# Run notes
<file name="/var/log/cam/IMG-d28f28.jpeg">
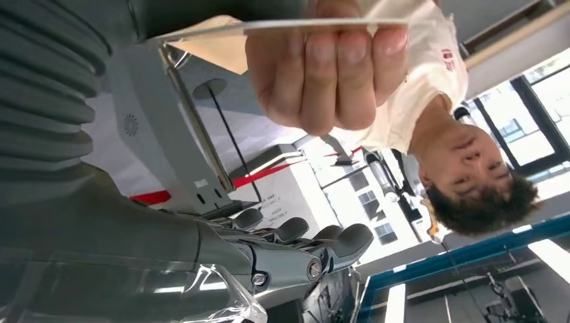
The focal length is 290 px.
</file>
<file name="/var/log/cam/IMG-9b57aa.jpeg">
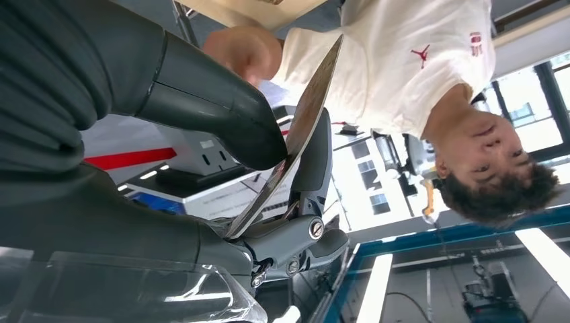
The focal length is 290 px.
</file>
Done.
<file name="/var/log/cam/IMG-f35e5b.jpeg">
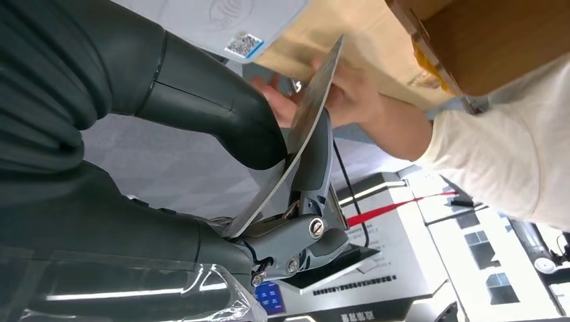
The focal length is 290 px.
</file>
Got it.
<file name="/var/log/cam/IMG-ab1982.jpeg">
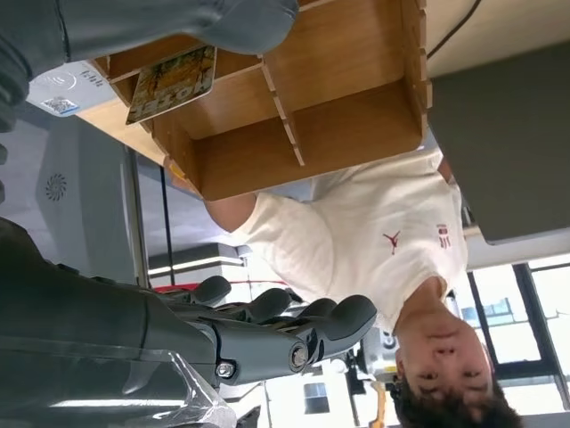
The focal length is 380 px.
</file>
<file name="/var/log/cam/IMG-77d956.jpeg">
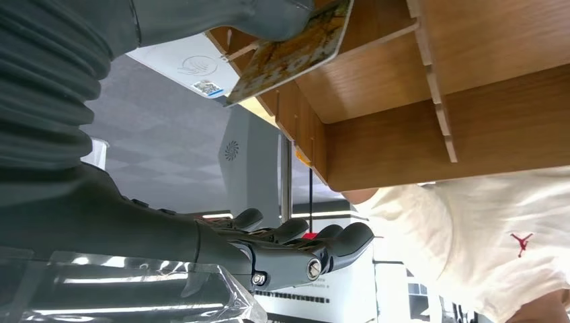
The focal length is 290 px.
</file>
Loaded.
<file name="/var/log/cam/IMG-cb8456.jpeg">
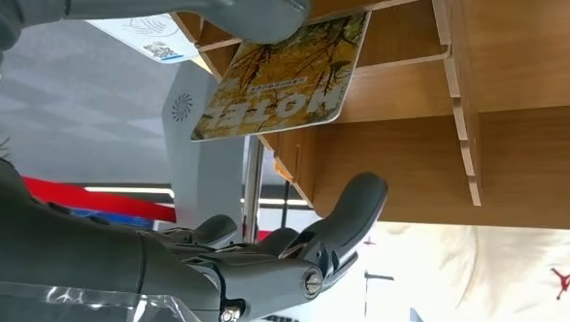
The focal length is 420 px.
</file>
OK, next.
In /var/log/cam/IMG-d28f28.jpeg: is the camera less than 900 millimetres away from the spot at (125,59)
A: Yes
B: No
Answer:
B
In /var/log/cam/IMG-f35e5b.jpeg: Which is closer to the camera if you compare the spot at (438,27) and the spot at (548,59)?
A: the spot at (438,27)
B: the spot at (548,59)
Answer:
B
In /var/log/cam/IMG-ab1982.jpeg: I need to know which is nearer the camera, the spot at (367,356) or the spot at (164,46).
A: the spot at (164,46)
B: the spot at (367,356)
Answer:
A
